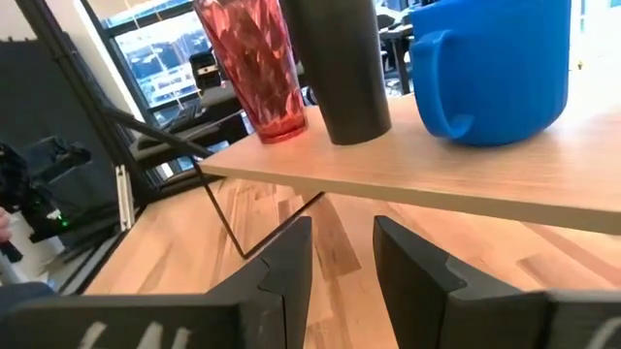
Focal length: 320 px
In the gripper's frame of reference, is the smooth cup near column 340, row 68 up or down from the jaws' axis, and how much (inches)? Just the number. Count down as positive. -1.9
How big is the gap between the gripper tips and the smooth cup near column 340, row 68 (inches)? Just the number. 7.0
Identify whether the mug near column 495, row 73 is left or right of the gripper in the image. right
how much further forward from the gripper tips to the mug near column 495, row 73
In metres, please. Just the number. 0.080
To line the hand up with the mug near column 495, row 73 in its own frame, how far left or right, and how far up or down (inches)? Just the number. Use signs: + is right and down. [3.3, -1.9]
